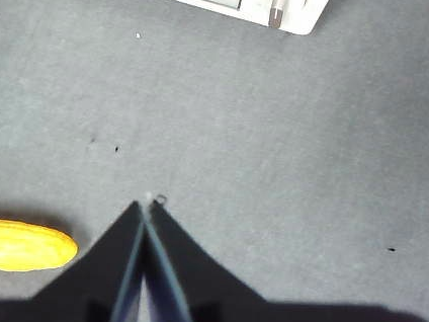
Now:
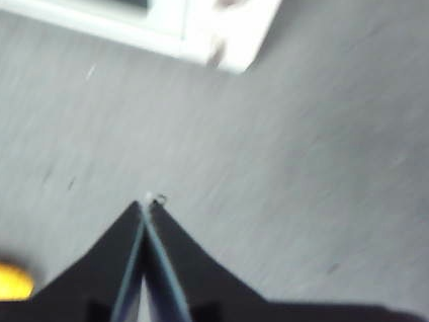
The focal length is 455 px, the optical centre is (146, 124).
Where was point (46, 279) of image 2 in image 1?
[90, 243]
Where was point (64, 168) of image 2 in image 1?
[110, 133]
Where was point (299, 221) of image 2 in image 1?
[358, 198]
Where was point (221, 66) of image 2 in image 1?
[278, 30]
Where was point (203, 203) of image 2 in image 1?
[254, 174]
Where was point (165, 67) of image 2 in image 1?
[218, 30]
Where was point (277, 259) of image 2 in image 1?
[331, 237]
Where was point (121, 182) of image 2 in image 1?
[168, 149]
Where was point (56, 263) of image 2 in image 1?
[100, 227]
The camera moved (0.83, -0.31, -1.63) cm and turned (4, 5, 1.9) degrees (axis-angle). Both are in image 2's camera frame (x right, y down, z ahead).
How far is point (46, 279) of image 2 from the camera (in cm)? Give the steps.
In image 1: (90, 243)
Lens distortion: small
Corrected for the turn = (90, 243) rotated by (-4, -5, -1.9) degrees = (52, 282)
Disparity in x = 52 - 46 = 6 px, too small to triangulate
Estimated depth: about 40.2 cm
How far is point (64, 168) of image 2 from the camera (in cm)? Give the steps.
In image 1: (110, 133)
Lens distortion: small
Corrected for the turn = (110, 133) rotated by (-4, -5, -1.9) degrees = (70, 167)
Disparity in x = 70 - 64 = 6 px, too small to triangulate
Estimated depth: about 43.4 cm
